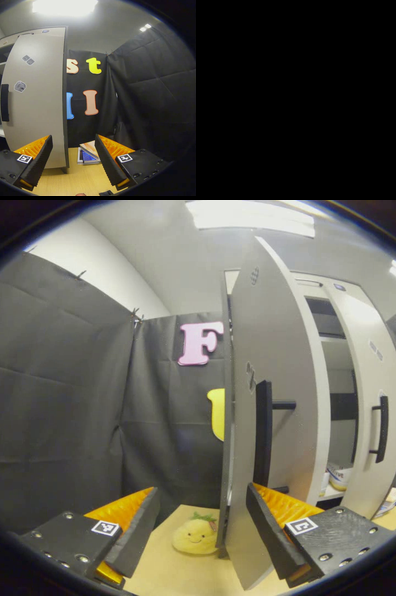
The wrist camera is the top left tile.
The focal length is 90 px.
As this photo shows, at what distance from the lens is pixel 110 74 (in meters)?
1.083

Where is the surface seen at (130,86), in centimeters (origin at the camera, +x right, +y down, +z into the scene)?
(32.3, -12.6, 81.8)

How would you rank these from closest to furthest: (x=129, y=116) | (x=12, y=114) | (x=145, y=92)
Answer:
(x=12, y=114)
(x=145, y=92)
(x=129, y=116)

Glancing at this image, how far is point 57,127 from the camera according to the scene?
0.277 metres

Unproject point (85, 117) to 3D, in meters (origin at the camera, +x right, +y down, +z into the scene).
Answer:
(-0.126, 0.230, 0.879)

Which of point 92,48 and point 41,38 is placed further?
point 92,48

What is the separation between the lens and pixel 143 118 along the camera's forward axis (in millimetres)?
673

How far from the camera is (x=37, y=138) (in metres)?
0.228

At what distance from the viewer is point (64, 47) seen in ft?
1.040

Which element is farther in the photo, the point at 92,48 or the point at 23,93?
the point at 92,48

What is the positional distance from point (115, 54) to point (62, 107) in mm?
1043

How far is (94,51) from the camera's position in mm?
1114

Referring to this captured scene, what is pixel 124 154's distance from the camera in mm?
76

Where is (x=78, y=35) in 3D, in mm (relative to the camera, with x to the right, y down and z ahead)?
(-183, -1016, 921)

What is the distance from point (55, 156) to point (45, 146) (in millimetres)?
276

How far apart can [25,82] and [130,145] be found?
102.2cm

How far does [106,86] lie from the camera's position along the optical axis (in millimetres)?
1055

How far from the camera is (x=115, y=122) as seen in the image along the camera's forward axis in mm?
999

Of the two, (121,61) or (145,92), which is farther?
(121,61)

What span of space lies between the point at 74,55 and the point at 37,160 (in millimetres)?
1117

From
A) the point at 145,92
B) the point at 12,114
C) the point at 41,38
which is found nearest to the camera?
the point at 12,114

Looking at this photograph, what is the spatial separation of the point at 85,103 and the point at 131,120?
0.517 meters

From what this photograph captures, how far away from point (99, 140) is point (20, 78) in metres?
0.321
